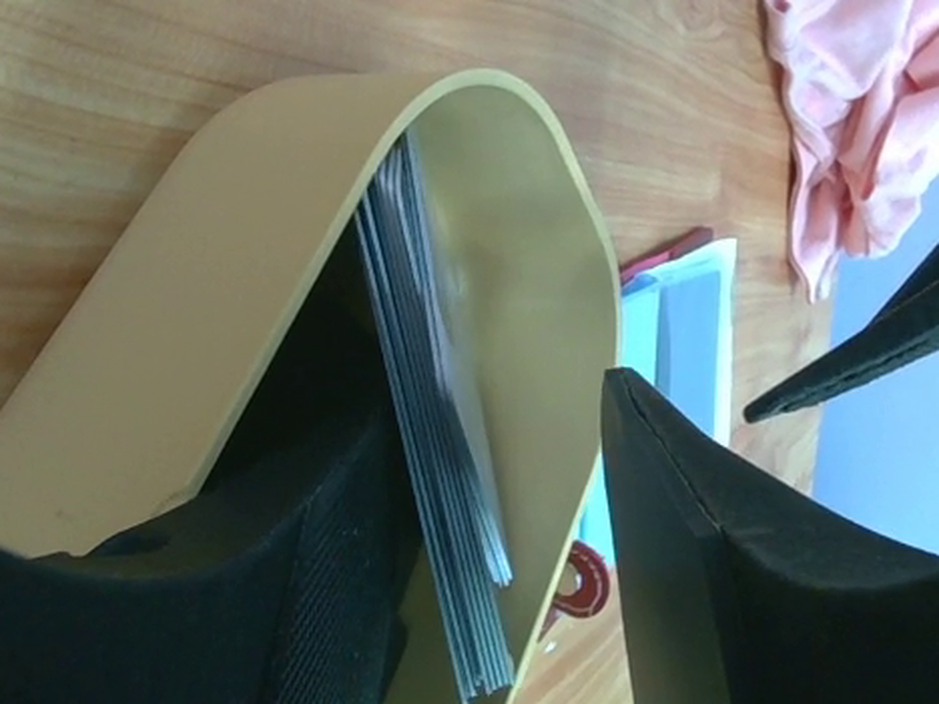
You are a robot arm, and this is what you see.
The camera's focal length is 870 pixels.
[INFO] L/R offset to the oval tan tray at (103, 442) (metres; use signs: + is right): -0.046
